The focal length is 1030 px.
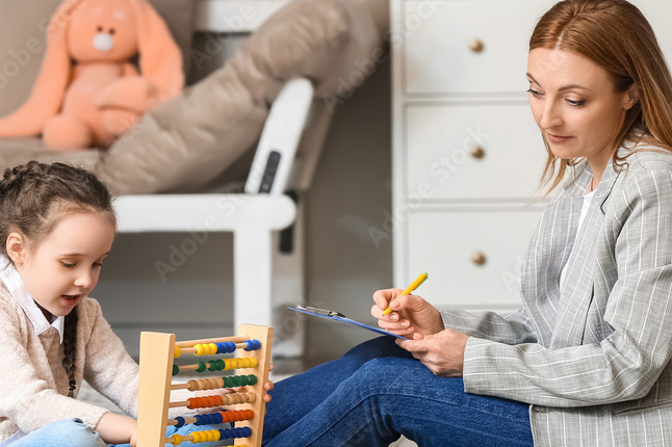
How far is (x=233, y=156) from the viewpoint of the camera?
210 cm

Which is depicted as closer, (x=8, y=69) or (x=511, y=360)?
(x=511, y=360)

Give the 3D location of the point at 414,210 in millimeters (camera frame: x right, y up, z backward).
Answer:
(168, 28, -2198)

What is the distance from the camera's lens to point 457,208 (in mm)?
2198

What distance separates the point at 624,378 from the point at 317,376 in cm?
38

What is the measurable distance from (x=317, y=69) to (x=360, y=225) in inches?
25.5

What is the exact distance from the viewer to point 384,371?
1070 mm

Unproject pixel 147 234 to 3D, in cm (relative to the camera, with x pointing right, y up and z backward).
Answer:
(-47, -3, -255)

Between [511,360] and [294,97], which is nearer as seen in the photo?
[511,360]

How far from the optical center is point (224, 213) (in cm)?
205

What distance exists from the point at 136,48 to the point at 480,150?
84 centimetres

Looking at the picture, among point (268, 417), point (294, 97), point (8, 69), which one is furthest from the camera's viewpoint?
point (8, 69)

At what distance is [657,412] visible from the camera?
3.36ft

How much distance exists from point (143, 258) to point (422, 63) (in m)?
0.88

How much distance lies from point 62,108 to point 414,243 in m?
0.86

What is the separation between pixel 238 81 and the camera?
204 cm

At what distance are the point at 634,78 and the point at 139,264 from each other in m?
1.73

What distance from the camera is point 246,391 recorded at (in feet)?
3.57

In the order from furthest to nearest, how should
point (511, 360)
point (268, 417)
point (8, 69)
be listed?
point (8, 69)
point (268, 417)
point (511, 360)

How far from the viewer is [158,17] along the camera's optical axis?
2.39 m

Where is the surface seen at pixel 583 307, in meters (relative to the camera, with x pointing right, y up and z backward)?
(0.25, -0.09, -1.06)

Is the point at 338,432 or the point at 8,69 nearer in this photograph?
the point at 338,432

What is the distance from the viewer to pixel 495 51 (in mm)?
2204
